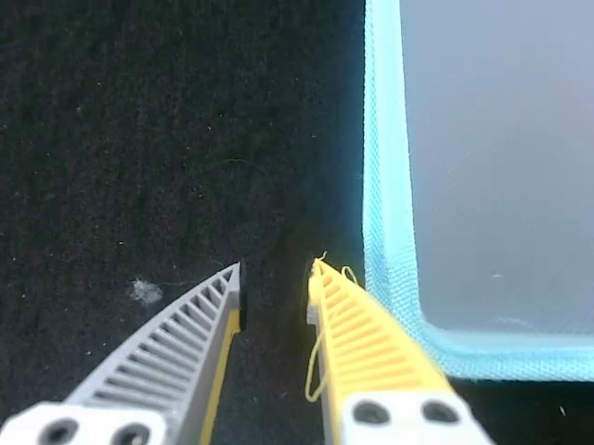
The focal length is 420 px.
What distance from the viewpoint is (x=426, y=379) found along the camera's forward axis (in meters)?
0.087

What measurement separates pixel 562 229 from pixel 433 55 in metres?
0.097

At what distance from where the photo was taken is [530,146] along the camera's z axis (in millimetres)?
177

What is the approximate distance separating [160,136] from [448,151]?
13.8cm

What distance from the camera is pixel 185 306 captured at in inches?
4.35

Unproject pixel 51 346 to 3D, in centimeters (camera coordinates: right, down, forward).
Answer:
(-10.8, 5.3, 18.6)

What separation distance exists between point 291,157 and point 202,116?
0.053 metres

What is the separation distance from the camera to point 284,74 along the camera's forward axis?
21.0 centimetres

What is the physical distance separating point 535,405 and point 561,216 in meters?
0.072

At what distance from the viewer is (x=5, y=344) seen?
0.626ft

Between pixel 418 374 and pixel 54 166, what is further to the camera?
pixel 54 166

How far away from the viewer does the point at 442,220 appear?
0.568 feet

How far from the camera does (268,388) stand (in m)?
0.166

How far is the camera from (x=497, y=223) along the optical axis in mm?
169

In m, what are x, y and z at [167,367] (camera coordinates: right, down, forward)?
(-0.028, 0.030, 0.090)

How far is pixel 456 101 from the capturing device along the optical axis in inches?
7.42

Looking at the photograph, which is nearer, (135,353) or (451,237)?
(135,353)

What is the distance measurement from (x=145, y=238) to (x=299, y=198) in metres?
0.074

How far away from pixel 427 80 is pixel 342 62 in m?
0.042

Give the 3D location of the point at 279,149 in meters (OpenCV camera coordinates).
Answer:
(-0.008, -0.036, 0.197)

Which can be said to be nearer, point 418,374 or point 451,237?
point 418,374
